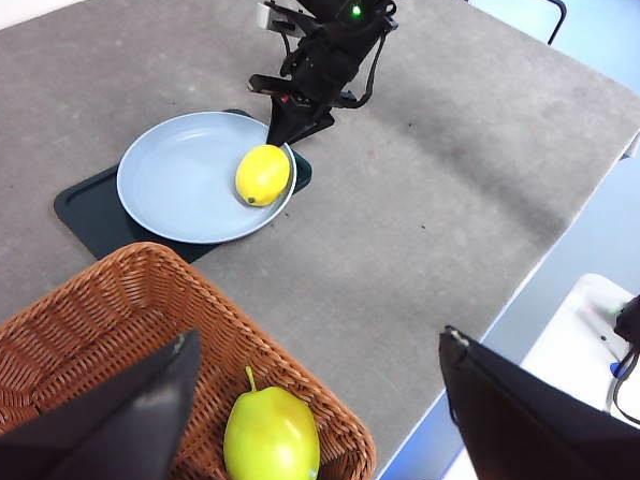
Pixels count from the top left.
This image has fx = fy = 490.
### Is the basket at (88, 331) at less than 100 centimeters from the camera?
Yes.

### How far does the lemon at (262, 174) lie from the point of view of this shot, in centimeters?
54.6 centimeters.

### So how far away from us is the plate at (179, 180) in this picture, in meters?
0.590 meters.

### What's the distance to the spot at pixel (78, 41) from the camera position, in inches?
28.9 inches.

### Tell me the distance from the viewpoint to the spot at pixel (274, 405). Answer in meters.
0.366 meters.

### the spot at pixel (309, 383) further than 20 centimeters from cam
Yes.

